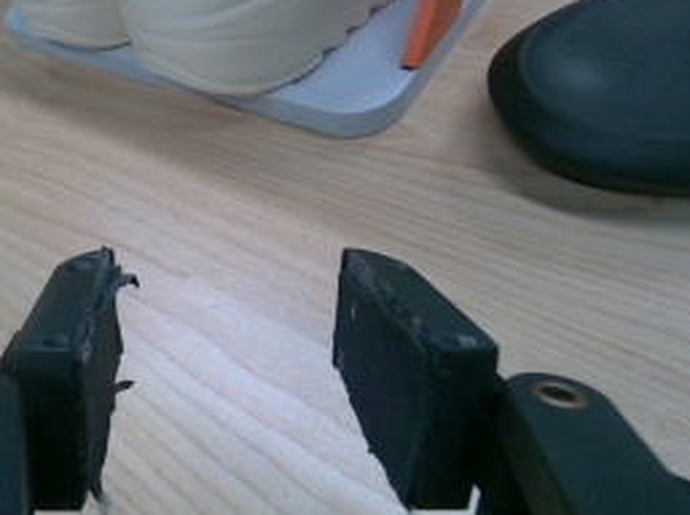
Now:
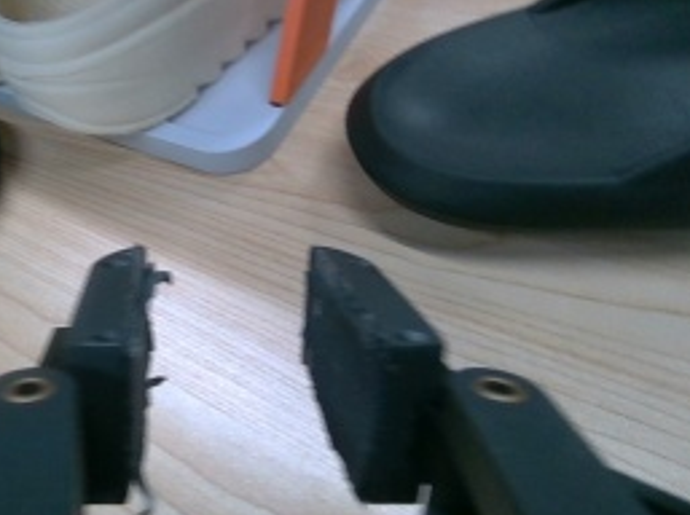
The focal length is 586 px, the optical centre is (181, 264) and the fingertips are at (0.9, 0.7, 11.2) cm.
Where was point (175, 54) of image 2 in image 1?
[309, 14]
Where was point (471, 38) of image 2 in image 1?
out of view
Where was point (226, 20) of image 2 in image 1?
out of view
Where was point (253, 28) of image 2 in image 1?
out of view
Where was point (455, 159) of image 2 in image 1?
[617, 117]
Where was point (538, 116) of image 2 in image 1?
out of view
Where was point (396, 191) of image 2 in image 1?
[544, 153]
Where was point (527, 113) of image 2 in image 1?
out of view
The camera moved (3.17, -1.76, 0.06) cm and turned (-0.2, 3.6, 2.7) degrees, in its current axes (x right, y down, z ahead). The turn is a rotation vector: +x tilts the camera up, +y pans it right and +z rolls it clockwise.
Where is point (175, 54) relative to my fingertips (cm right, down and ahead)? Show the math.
Match in image 1: (309, 14)
Lens distortion: small
Without the rotation = (309, 14) rotated by (0.2, -3.6, -2.7) degrees = (259, 10)
Disparity in x = 259 − 175 = 84 px
Pixels from centre = 259 − 181 = 78 px
Depth = (focal length × move right − pixels from centre × move ahead) ÷ disparity = (586 × 3.17 − 78 × 0.06) ÷ 84 = (1857.62 − 4.68) ÷ 84 = 1852.94 ÷ 84 = 22.1 cm
Right of the camera = (x − centre x) × depth ÷ focal length = (175 − 181) × 22.1 ÷ 586 = -0.2 cm
Down from the camera = (y − centre y) × depth ÷ focal length = (54 − 264) × 22.1 ÷ 586 = -7.9 cm
Offset = (right, down, depth) − fingertips = (-0.2, -7.9, 22.1) − (0.9, 0.7, 11.2) = (-1.1, -8.6, 10.9) cm
Between the fingers? no
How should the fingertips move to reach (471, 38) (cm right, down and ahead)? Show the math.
Match in image 1: out of view, so can't triangulate
Depth by eye ≈ 20.1 cm
Right of the camera = (x − centre x) × depth ÷ focal length = (471 − 181) × 20.1 ÷ 586 = 9.9 cm
Down from the camera = (y − centre y) × depth ÷ focal length = (38 − 264) × 20.1 ÷ 586 = -7.8 cm
Offset = (right, down, depth) − fingertips = (9.9, -7.8, 20.1) − (0.9, 0.7, 11.2) = (9.0, -8.5, 8.9) cm
Between the fingers? no
